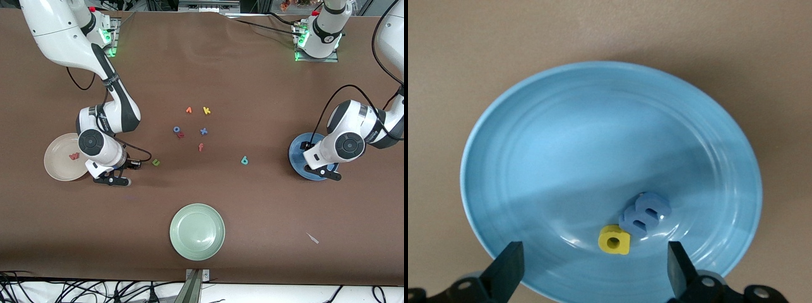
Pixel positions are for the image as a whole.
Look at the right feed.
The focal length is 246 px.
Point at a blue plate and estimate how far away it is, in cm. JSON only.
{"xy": [566, 151], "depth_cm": 17.0}
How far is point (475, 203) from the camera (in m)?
0.171
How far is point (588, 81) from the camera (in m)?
0.139
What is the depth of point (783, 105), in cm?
15.2
